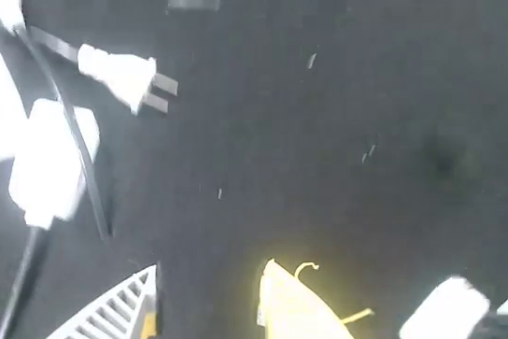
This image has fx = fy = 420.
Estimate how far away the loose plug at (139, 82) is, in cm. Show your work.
Physical size ≈ 5.0 cm
Edge pixels: (96, 48), (167, 105)
Size in the image = sqrt((167 - 96)^2 + (105 - 48)^2) = 91 px
Depth = focal length * physical size / size in the image = 420 * 5.0 / 91 = 23.1 cm
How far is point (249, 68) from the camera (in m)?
0.243
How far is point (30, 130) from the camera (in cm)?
19.7
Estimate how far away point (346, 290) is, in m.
0.212
